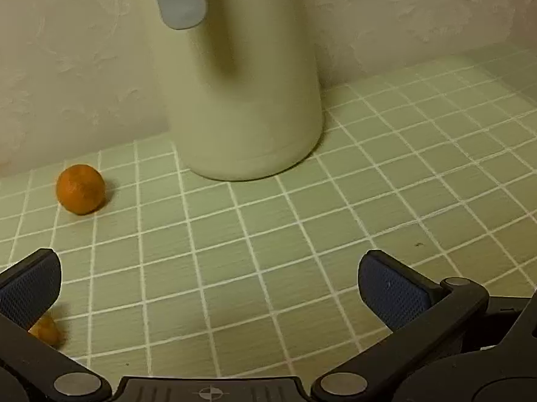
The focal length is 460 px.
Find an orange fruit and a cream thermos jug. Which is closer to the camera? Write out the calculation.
Orange fruit: at (81, 189), depth: about 36.1 cm
Cream thermos jug: at (223, 43), depth: about 30.0 cm
Compare the depths: 30.0 < 36.1
Answer: cream thermos jug
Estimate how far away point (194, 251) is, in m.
0.312
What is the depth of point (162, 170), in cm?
40.8
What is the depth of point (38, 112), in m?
0.456
